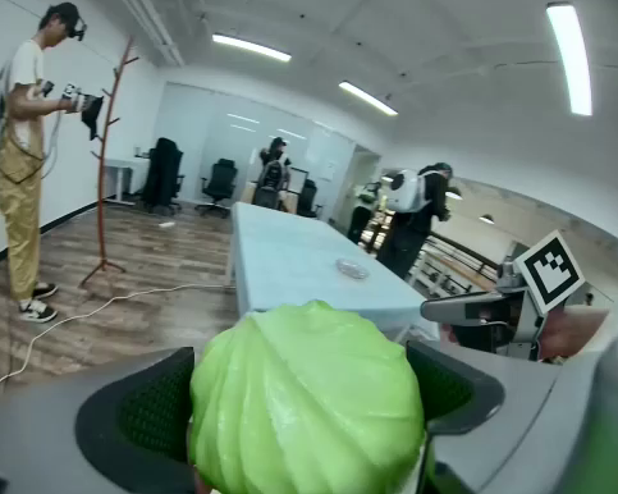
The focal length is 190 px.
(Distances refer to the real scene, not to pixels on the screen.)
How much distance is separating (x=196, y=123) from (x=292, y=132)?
192.8 centimetres

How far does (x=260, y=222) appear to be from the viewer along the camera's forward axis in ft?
3.914

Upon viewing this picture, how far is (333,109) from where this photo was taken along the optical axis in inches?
152.33

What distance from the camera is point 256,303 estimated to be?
0.455 m

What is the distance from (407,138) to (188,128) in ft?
15.911

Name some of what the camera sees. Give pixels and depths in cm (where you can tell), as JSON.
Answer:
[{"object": "small dish", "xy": [351, 271], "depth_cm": 86.8}, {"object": "cabbage", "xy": [306, 417]}]

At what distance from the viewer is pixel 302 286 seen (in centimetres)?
61.8

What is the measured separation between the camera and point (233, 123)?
325.4 centimetres

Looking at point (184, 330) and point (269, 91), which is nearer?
point (184, 330)

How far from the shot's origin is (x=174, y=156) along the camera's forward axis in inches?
87.70

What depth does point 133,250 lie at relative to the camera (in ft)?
4.752

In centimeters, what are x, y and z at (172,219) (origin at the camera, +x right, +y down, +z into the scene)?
(-194.6, -41.3, 239.0)

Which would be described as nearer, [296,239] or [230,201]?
[296,239]

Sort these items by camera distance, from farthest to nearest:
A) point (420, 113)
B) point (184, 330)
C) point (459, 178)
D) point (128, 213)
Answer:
point (420, 113) → point (459, 178) → point (128, 213) → point (184, 330)

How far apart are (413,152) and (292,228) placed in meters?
4.363

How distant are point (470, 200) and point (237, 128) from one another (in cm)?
473.2

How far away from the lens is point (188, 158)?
312.6 centimetres

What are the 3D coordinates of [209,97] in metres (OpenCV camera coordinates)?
(-1.823, -2.826, 2.868)
